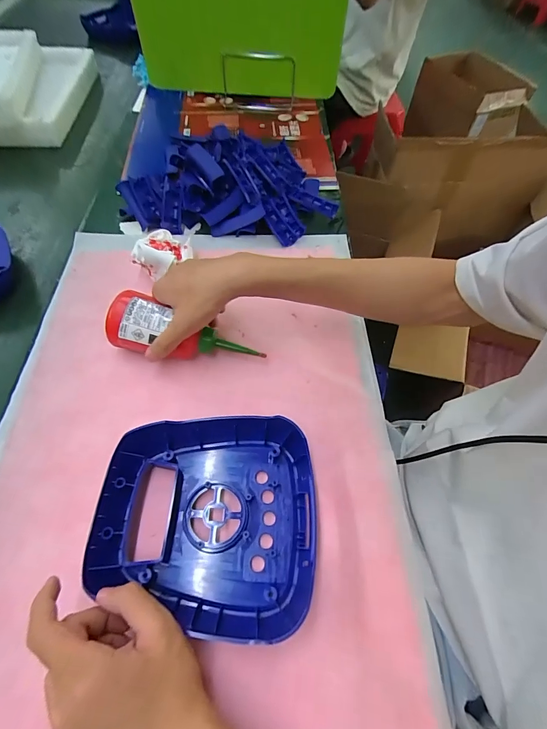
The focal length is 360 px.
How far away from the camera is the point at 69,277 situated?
474 millimetres

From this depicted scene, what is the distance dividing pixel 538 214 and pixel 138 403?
4.639ft

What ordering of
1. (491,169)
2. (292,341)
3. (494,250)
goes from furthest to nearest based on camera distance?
(491,169), (292,341), (494,250)

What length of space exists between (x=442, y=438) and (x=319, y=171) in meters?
0.487

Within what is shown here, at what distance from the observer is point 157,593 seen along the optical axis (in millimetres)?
293

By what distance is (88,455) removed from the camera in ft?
1.164

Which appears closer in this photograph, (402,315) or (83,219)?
(402,315)

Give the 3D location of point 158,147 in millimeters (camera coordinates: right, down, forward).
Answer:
(-207, -388, 624)

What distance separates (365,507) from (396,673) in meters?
0.118

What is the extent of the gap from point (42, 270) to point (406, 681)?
60.9cm

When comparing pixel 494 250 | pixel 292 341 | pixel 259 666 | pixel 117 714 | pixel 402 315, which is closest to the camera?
pixel 117 714

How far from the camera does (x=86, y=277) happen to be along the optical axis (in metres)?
0.473

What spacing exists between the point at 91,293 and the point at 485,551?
525 mm

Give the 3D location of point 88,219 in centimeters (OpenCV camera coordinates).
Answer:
(-28.8, -22.5, 54.4)

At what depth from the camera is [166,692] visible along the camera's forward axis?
22.3 centimetres

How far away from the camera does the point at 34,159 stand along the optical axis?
2.076 feet

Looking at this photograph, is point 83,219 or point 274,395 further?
point 83,219

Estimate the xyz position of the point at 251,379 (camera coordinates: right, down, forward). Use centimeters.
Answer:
(-2.6, 1.7, 40.9)

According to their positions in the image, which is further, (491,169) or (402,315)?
(491,169)

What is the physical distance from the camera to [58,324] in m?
0.430

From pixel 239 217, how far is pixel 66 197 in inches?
11.79

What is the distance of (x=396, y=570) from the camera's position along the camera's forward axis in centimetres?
32.6

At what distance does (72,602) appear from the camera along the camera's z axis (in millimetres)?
281
